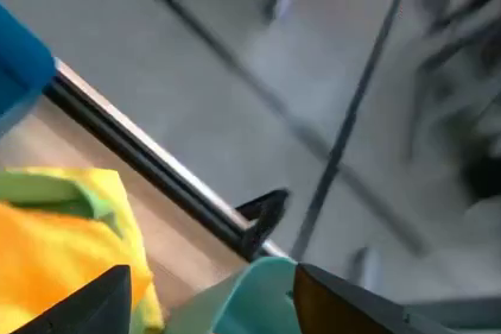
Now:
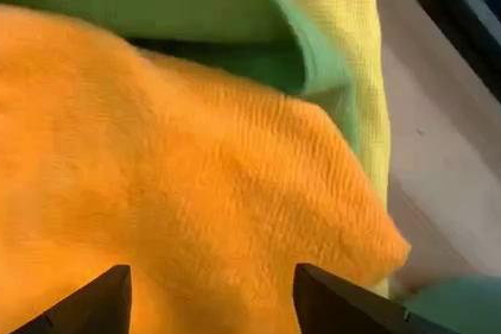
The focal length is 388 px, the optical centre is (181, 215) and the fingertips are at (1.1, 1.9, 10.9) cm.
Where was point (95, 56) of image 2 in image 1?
out of view
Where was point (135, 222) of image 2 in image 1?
[27, 286]
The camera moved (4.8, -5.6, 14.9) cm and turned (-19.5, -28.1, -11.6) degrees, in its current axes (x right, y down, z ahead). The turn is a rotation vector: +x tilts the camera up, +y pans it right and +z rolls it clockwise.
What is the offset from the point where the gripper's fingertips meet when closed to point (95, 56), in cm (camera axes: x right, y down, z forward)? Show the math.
Same point in image 1: out of view, so can't triangulate
Depth by eye ≈ 12.9 cm
Right of the camera = (x - centre x) · depth / focal length = (95 - 181) · 12.9 / 388 = -2.9 cm
Down from the camera = (y - centre y) · depth / focal length = (56 - 215) · 12.9 / 388 = -5.3 cm
From the fingertips = (right, down, depth) - fingertips = (-2.9, -5.3, 12.9) - (1.1, 1.9, 10.9) = (-4.0, -7.2, 2.0) cm
Would the fingertips close on that exact spot? no
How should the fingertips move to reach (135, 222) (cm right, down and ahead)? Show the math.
Same point in image 1: (27, 286)
Lens distortion: small
Without the rotation = (27, 286) rotated by (19.5, 28.1, 11.6) degrees = (228, 139)
Disparity in x = 228 - 135 = 93 px
Pixels from centre = 228 - 181 = 47 px
Depth = (focal length · move right - pixels from centre · move ahead) / disparity = (388 · 4.8 - 47 · 14.9) / 93 = (1862.4 - 700.3) / 93 = 1162.1 / 93 = 12.5 cm
Right of the camera = (x - centre x) · depth / focal length = (135 - 181) · 12.5 / 388 = -1.5 cm
Down from the camera = (y - centre y) · depth / focal length = (222 - 215) · 12.5 / 388 = 0.2 cm
From the fingertips = (right, down, depth) - fingertips = (-1.5, 0.2, 12.5) - (1.1, 1.9, 10.9) = (-2.6, -1.7, 1.6) cm
Would the fingertips close on that exact spot? no
